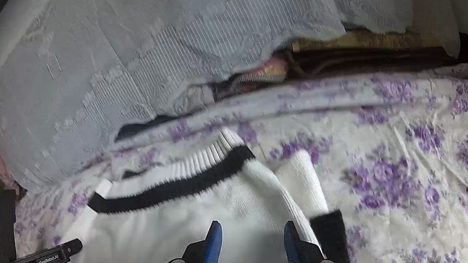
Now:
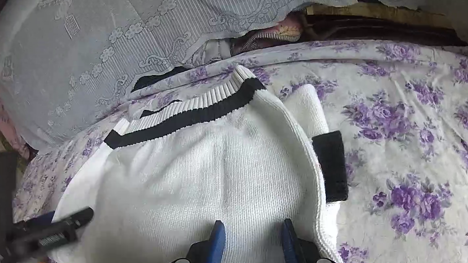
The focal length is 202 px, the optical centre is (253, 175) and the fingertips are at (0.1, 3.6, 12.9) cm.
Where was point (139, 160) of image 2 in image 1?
[124, 236]
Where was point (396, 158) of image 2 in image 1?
[401, 230]
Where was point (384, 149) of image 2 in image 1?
[388, 220]
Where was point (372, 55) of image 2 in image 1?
[369, 100]
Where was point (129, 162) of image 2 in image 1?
[114, 235]
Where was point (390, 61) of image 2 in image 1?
[388, 104]
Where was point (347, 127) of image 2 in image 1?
[347, 197]
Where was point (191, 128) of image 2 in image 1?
[175, 205]
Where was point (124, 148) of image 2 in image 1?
[107, 217]
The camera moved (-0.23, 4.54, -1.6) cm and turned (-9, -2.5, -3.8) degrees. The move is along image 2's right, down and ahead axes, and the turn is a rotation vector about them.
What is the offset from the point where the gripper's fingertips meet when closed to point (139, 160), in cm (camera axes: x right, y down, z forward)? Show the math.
In image 1: (124, 236)
Lens distortion: too large to triangulate
Depth ≈ 20.6 cm
Right of the camera ≈ -13.2 cm
Down from the camera ≈ -1.8 cm
From the fingertips = (right, down, depth) − fingertips = (-13.2, -1.8, 20.6) − (0.1, 3.6, 12.9) = (-13.3, -5.4, 7.7) cm
Between the fingers? no
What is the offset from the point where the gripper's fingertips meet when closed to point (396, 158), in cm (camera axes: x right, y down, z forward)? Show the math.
In image 1: (401, 230)
Lens distortion: too large to triangulate
Depth ≈ 13.6 cm
Right of the camera ≈ 11.7 cm
Down from the camera ≈ -1.5 cm
From the fingertips = (right, down, depth) − fingertips = (11.7, -1.5, 13.6) − (0.1, 3.6, 12.9) = (11.6, -5.1, 0.7) cm
Between the fingers? no
